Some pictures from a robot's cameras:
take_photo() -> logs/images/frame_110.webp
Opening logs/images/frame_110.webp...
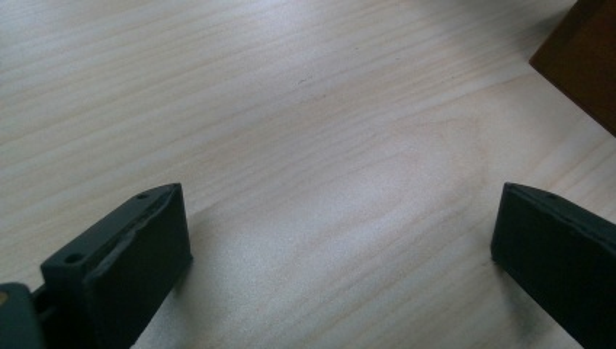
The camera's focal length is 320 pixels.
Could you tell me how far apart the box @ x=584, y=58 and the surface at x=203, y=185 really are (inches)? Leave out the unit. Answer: 5.7
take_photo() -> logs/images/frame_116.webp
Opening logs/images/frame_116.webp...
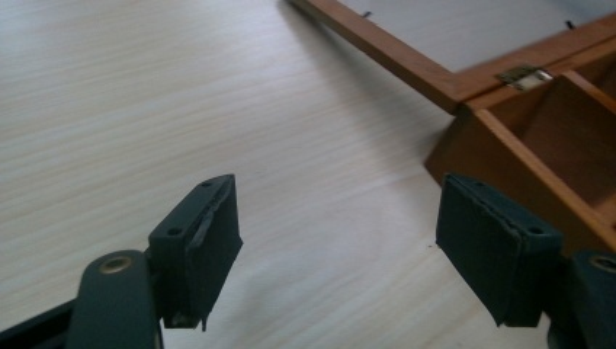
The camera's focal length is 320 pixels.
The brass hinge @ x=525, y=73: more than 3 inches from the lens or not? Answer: yes
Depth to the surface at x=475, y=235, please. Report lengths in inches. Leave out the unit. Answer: 3.2
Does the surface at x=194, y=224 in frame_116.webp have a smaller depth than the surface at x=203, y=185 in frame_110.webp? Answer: yes
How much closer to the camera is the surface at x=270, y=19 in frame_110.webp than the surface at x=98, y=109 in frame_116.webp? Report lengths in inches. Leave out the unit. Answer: 1.8
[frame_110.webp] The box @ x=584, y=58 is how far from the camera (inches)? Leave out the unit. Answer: 4.5
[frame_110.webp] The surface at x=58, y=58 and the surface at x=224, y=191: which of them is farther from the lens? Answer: surface at x=58, y=58
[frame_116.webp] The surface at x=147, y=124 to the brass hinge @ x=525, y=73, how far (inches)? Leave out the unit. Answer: 8.2
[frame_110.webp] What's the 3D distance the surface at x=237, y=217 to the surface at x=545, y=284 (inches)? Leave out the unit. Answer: 3.3
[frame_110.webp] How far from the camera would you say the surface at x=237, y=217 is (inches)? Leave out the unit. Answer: 4.1
